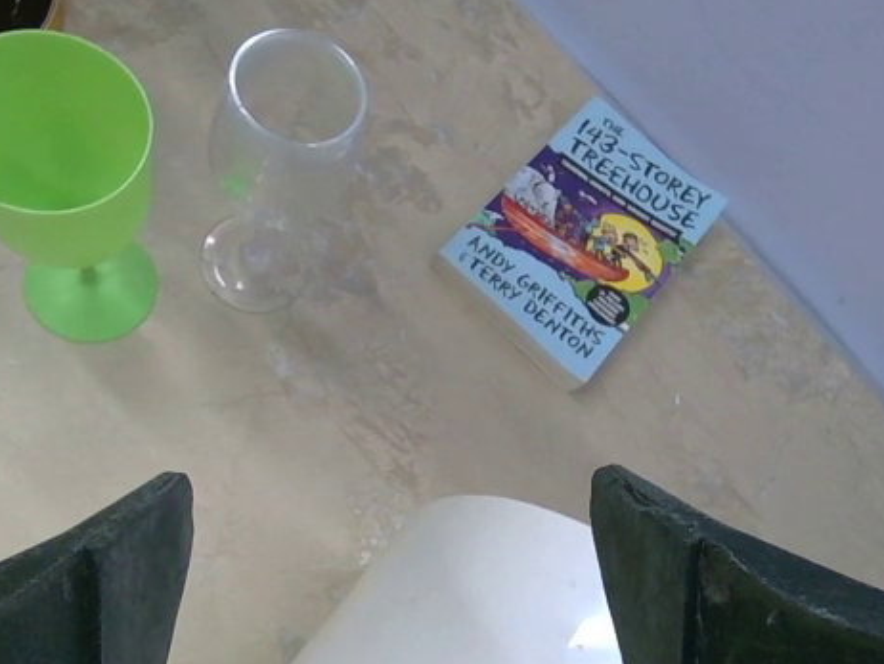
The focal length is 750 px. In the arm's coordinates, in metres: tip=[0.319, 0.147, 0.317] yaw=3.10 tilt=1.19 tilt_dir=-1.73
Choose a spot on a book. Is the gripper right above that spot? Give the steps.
Book: pixel (571, 253)
Going straight down, the gripper lands at: (246, 571)
Gap right in the image ~ 0.210 m
Gap up in the image ~ 0.217 m
Image right, in the arm's axes = (cos(yaw), sin(yaw)) = (cos(3.10), sin(3.10)) = (-0.999, 0.042)
Image up, in the arm's axes = (-sin(yaw), cos(yaw)) = (-0.042, -0.999)
Move = gap right * image right + gap up * image up = 0.210 * (-0.999, 0.042) + 0.217 * (-0.042, -0.999) = (-0.219, -0.208) m
Target = tip + move = (0.319, 0.147) + (-0.219, -0.208) = (0.100, -0.061) m
Distance to move = sqrt((-0.219)**2 + (-0.208)**2) = 0.302 m
Lined up (within 0.02 m)? 0.302 >= 0.02, so no
